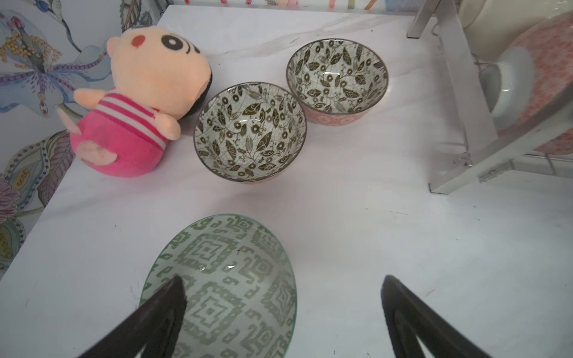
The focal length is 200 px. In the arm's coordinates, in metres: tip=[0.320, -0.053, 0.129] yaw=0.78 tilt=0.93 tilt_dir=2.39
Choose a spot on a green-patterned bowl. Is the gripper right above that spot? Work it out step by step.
Green-patterned bowl: at (216, 285)
Going straight down, the gripper lands at: (285, 286)
Gap right in the image ≈ -0.071 m
Gap up in the image ≈ 0.000 m
Image right, in the arm's axes = (cos(yaw), sin(yaw)) = (cos(0.78), sin(0.78)) = (0.711, 0.703)
Image up, in the arm's axes = (-sin(yaw), cos(yaw)) = (-0.703, 0.711)
Move = gap right × image right + gap up × image up = -0.071 × (0.711, 0.703) + 0.000 × (-0.703, 0.711) = (-0.050, -0.050) m
New position = tip + move = (0.320, -0.053) + (-0.050, -0.050) = (0.270, -0.103) m
Length of the move = √((-0.050)² + (-0.050)²) = 0.071 m
Lined up (within 0.02 m)? 0.071 ≥ 0.02, so no
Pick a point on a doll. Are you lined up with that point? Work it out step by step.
Doll: at (139, 102)
Going straight down, the gripper lands at: (285, 286)
Gap right in the image ≈ -0.157 m
Gap up in the image ≈ 0.167 m
Image right, in the arm's axes = (cos(yaw), sin(yaw)) = (cos(0.78), sin(0.78)) = (0.711, 0.703)
Image up, in the arm's axes = (-sin(yaw), cos(yaw)) = (-0.703, 0.711)
Move = gap right × image right + gap up × image up = -0.157 × (0.711, 0.703) + 0.167 × (-0.703, 0.711) = (-0.229, 0.008) m
New position = tip + move = (0.320, -0.053) + (-0.229, 0.008) = (0.091, -0.045) m
Length of the move = √((-0.229)² + 0.008²) = 0.229 m
Lined up (within 0.02 m)? 0.229 ≥ 0.02, so no
